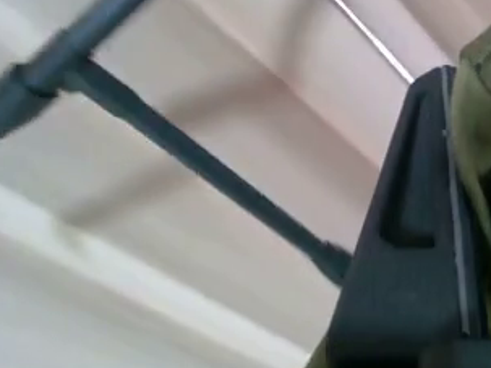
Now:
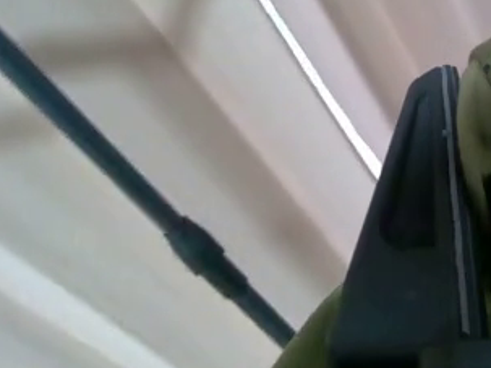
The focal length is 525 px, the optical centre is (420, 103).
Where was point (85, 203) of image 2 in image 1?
[232, 236]
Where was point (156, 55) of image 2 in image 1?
[271, 94]
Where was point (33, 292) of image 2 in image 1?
[202, 319]
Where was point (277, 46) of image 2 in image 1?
[379, 66]
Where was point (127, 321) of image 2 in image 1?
[283, 336]
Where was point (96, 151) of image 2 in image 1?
[246, 197]
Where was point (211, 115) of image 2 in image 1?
[327, 140]
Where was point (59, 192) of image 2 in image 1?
[209, 230]
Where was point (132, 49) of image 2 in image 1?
[249, 93]
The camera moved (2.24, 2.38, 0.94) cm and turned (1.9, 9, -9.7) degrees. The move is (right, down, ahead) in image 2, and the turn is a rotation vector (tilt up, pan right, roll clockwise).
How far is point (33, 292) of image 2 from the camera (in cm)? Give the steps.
Same point in image 1: (202, 319)
Lens distortion: too large to triangulate
Estimated depth ≈ 65.3 cm
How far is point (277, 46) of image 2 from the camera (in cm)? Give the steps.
Same point in image 1: (379, 66)
Lens distortion: small
Without the rotation = (379, 66) rotated by (-1.9, -9, 9.7) degrees = (300, 69)
Parallax in x = 300 - 277 = 23 px
Pixels from centre = 300 - 420 = -120 px
Depth = (focal length × move right - pixels from centre × move ahead) / parallax = (525 × 2.24 - (-120) × 0.94) / 23 = (1176 - (-112.8)) / 23 = 1288.8 / 23 = 56.0 cm
